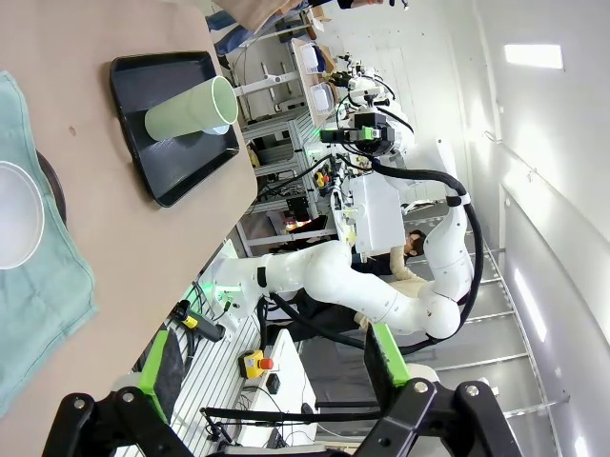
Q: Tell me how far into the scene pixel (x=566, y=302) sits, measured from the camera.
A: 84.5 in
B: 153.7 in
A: A
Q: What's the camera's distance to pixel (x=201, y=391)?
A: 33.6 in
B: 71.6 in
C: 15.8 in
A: A
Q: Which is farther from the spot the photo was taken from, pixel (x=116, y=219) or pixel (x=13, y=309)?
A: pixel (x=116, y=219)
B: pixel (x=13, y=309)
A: A
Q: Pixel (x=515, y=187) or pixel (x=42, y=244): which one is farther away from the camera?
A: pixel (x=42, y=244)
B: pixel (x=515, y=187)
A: B
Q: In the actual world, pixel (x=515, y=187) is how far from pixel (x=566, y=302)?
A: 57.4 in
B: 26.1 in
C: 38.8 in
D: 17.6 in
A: A
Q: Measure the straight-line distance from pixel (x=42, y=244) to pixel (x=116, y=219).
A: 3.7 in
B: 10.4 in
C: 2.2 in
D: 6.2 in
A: D
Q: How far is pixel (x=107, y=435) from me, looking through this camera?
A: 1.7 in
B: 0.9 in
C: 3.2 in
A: C
